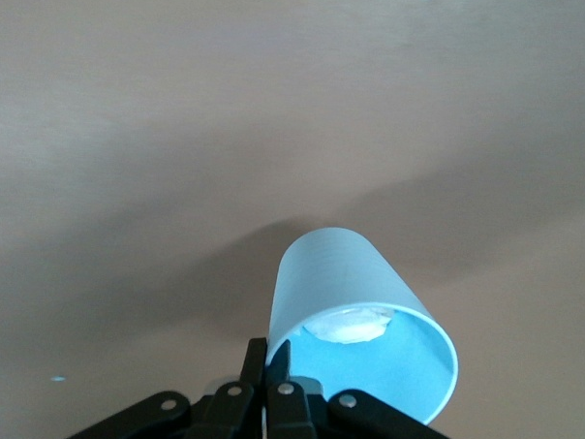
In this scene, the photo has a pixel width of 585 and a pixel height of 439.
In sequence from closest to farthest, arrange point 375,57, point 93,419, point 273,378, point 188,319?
point 273,378 < point 375,57 < point 188,319 < point 93,419

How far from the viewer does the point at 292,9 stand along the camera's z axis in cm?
21.0

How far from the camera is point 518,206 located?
250 mm

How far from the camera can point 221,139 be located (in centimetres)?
23.5

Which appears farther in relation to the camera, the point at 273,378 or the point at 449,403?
the point at 449,403

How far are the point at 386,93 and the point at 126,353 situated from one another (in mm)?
256

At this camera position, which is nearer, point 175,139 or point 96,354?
point 175,139

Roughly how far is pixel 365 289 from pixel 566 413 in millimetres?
297

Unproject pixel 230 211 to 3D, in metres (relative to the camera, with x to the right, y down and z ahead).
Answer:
(-0.041, -0.005, 0.251)

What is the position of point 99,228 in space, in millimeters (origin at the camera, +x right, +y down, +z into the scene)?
(-124, 6, 240)

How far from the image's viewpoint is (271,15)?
211 millimetres

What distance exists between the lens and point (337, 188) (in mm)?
246

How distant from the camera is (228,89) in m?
0.225

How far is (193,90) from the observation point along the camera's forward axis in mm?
225

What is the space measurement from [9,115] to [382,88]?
21.8 cm

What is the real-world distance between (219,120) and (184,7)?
6.4 centimetres

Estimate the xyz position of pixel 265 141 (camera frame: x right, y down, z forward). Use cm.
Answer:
(-1.7, -4.9, 23.5)

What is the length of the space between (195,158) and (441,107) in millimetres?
156

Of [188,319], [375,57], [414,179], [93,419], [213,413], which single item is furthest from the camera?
[93,419]

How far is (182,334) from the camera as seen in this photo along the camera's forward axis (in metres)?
0.273

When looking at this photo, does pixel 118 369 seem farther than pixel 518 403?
No

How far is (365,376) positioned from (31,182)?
22.4 cm

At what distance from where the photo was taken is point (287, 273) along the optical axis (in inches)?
7.13
